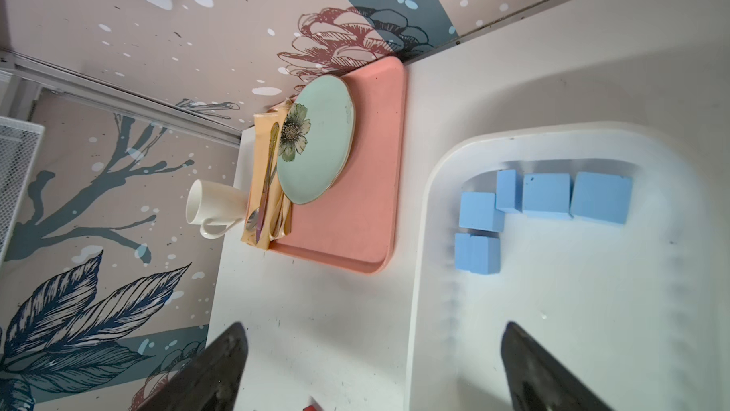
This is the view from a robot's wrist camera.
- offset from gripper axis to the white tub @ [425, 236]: right by 0.042 m, then down by 0.051 m
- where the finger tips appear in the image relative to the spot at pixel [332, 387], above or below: above
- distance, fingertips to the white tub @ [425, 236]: 0.138 m
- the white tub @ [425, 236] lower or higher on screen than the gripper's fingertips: higher
